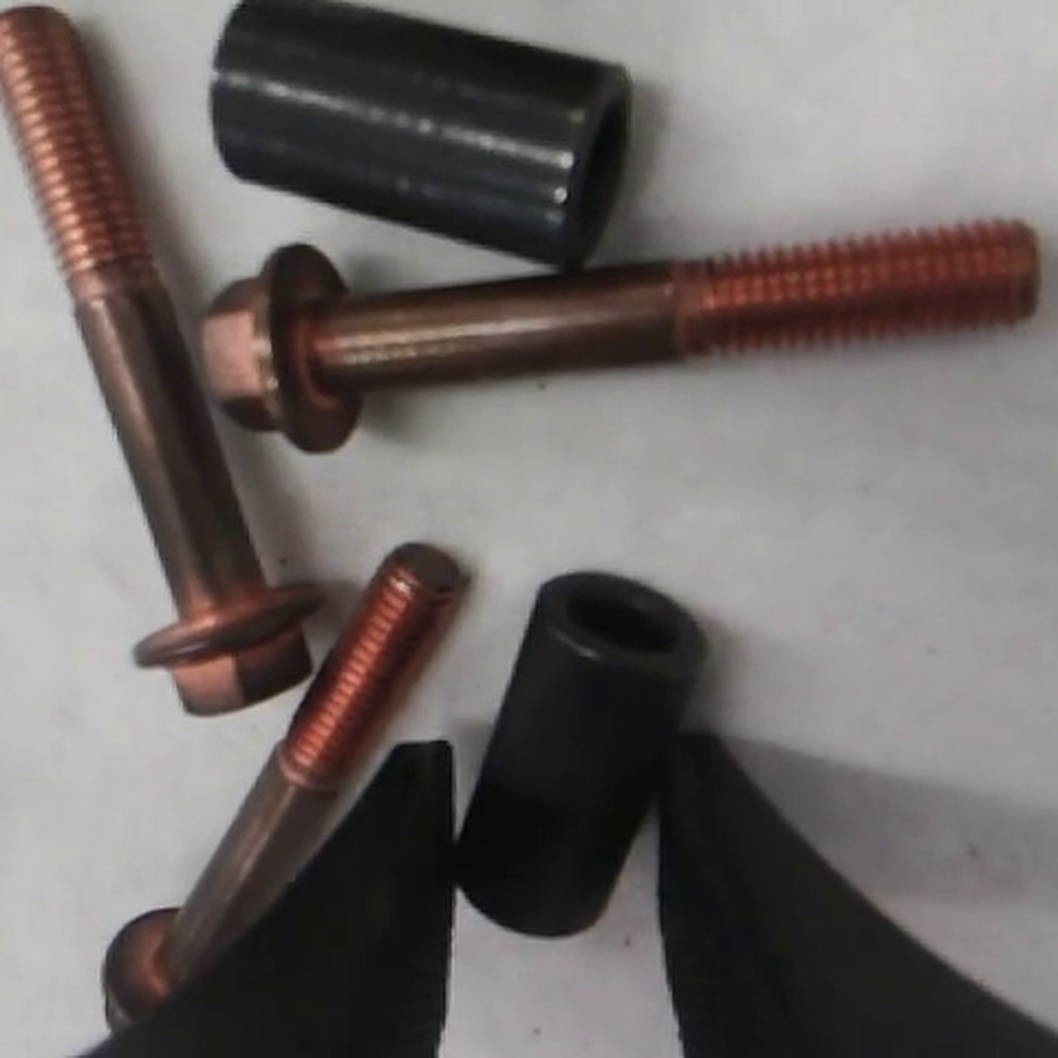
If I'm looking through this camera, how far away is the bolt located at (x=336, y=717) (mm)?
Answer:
115mm.
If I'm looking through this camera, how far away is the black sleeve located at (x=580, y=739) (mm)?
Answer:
102mm.
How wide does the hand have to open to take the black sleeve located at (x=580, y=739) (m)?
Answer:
0.018m.
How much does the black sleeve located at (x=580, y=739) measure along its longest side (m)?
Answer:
0.036m.
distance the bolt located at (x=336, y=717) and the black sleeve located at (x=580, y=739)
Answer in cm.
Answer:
2.8cm.
